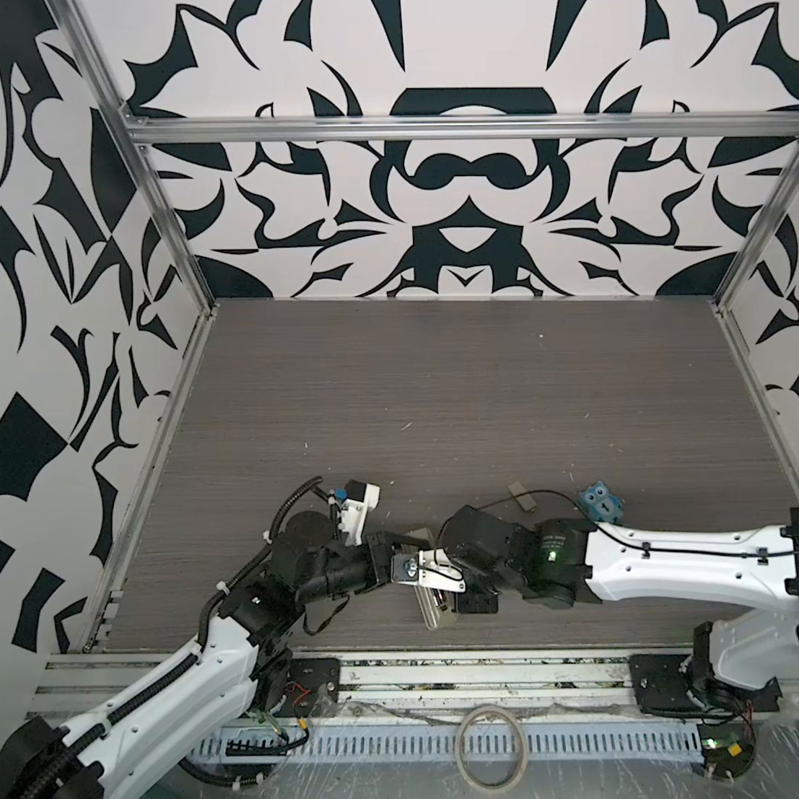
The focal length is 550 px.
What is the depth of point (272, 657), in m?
0.631
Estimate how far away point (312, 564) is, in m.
0.647
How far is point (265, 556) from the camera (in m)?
0.651
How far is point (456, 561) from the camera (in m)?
0.681
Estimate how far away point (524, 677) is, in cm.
76.5
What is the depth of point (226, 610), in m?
0.613
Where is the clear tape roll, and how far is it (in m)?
(524, 750), 0.694 m
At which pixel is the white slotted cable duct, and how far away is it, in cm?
(626, 740), 72.1 cm
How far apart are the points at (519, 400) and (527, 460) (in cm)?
12.7
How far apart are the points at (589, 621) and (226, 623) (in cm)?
51.3
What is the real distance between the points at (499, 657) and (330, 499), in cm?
33.3
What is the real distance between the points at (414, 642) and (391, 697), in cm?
7.8
